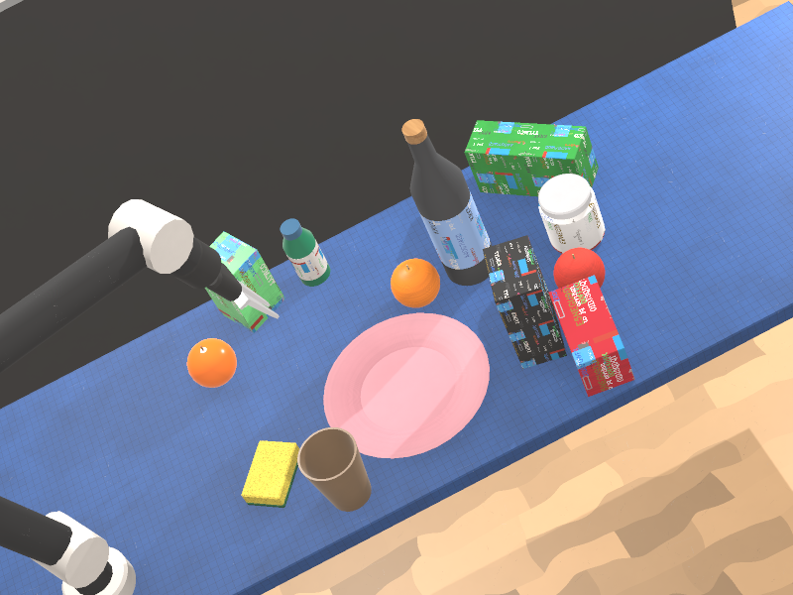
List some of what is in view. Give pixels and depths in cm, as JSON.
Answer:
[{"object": "box", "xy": [527, 156], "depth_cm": 240.1}, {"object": "plate", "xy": [407, 385], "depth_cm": 233.4}]

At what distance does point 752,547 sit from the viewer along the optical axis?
2.832 metres

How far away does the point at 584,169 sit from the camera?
241.5 centimetres

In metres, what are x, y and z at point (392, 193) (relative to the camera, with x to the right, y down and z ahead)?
(-0.008, -0.179, 2.901)

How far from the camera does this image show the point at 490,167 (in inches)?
96.53

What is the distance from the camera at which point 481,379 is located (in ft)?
7.516

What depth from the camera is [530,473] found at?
3.049 metres

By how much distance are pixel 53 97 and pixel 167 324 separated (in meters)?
0.379

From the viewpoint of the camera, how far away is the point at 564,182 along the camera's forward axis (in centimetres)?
234.6

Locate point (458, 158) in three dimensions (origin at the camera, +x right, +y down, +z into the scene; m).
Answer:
(0.107, -0.241, 2.901)

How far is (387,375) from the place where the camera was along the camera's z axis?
235.5 centimetres

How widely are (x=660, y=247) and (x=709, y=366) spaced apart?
0.774 meters

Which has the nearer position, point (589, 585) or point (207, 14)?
point (207, 14)

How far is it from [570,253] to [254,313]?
0.481 metres

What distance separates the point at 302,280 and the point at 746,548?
923 mm

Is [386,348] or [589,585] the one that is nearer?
[386,348]

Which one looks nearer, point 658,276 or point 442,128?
point 658,276

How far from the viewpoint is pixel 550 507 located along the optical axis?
2.995 meters
